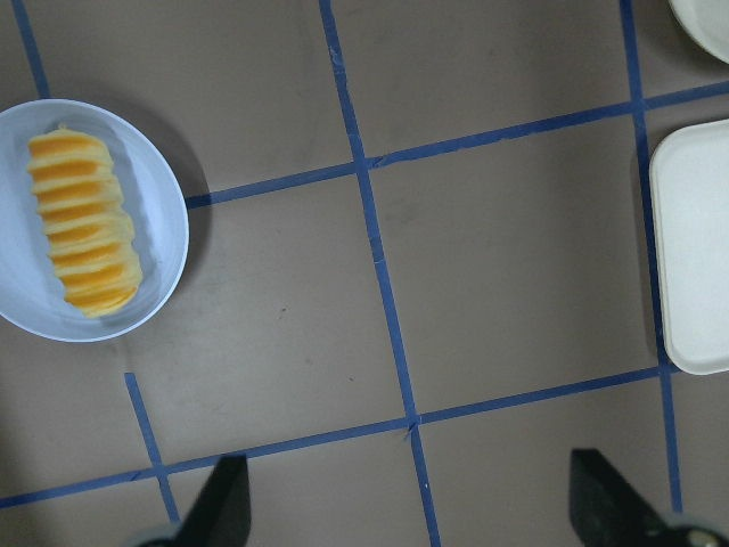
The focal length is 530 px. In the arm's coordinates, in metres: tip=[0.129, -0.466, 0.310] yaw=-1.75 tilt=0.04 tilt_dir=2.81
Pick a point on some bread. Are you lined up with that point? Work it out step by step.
Bread: pixel (87, 227)
Going straight down, the gripper lands at: (383, 291)
Offset right in the image ~ -0.235 m
Offset up in the image ~ 0.064 m
Image right, in the arm's axes = (cos(yaw), sin(yaw)) = (cos(-1.75), sin(-1.75)) = (-0.178, -0.984)
Image up, in the arm's axes = (-sin(yaw), cos(yaw)) = (0.984, -0.178)
Move = offset right * image right + offset up * image up = -0.235 * (-0.178, -0.984) + 0.064 * (0.984, -0.178) = (0.105, 0.220) m
New position = tip + move = (0.129, -0.466) + (0.105, 0.220) = (0.234, -0.246) m
Length of the move = sqrt(0.105**2 + 0.220**2) = 0.244 m
Lined up (within 0.02 m)? 0.244 >= 0.02, so no
